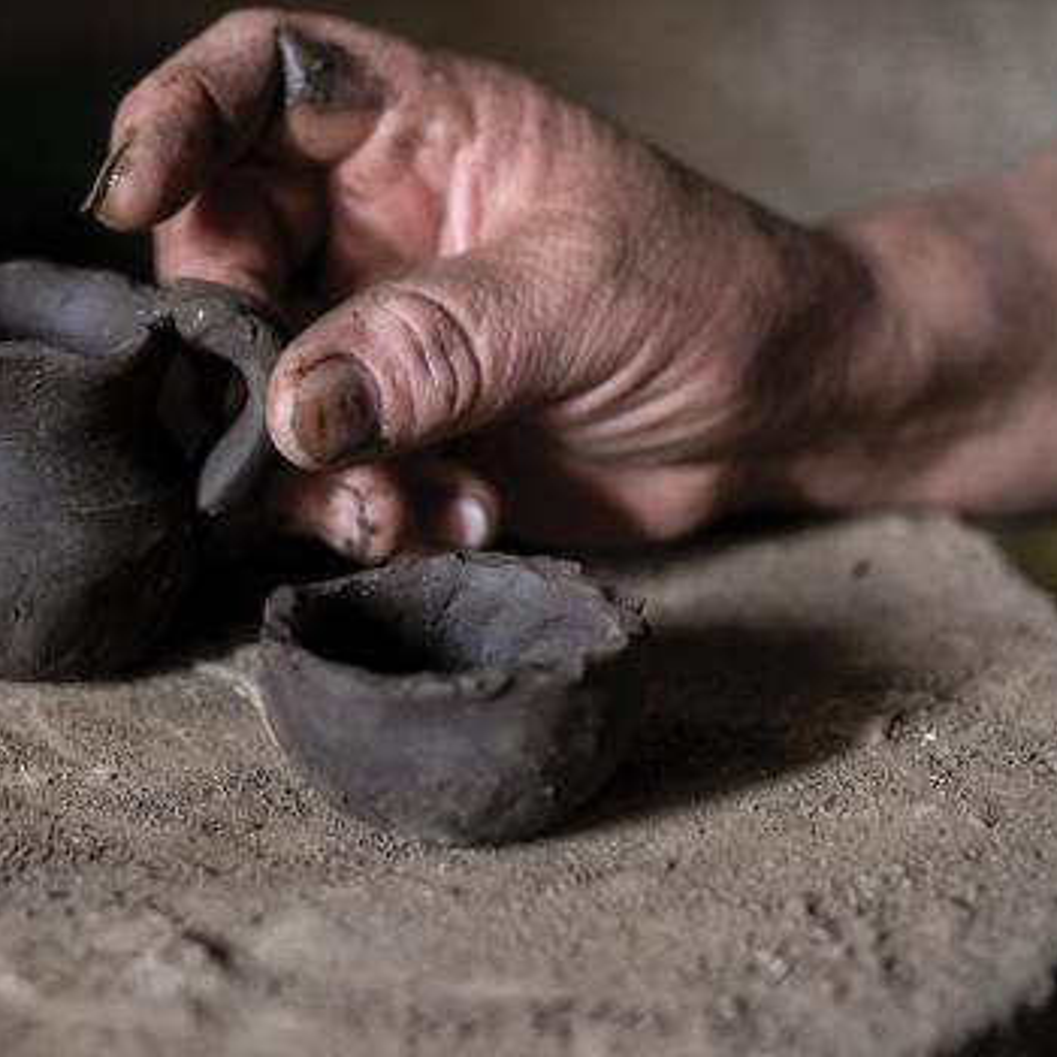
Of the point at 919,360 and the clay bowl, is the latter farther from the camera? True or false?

False

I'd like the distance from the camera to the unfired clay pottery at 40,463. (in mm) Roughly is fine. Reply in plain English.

Seen from the camera, the unfired clay pottery at 40,463 lies at a depth of 572 mm.

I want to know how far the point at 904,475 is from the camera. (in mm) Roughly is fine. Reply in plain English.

The z-distance from the camera to the point at 904,475 is 688 mm.

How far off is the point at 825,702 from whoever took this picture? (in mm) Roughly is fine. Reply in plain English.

The point at 825,702 appears at a camera distance of 599 mm.

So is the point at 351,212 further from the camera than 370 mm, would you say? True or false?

True

